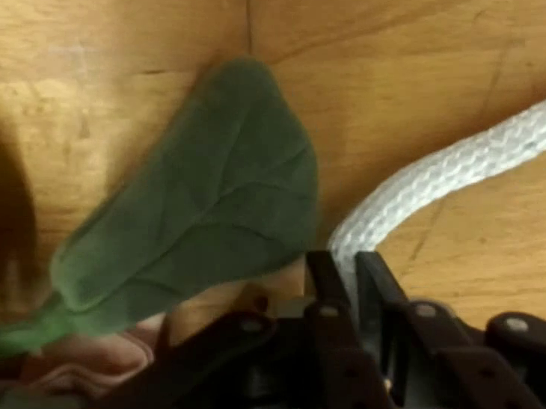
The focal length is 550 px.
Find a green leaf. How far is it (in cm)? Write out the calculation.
Location: (209, 222)
Edges: (112, 331), (295, 117)
Apparent span = √((295 − 112)² + (331 − 117)²) = 282 px
Physical span ≈ 7.7 cm
Depth = focal length × physical span / apparent span = 550 × 7.7 / 282 = 15.0 cm
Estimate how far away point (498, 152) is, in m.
0.169
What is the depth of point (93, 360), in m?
0.174
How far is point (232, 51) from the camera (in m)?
0.160
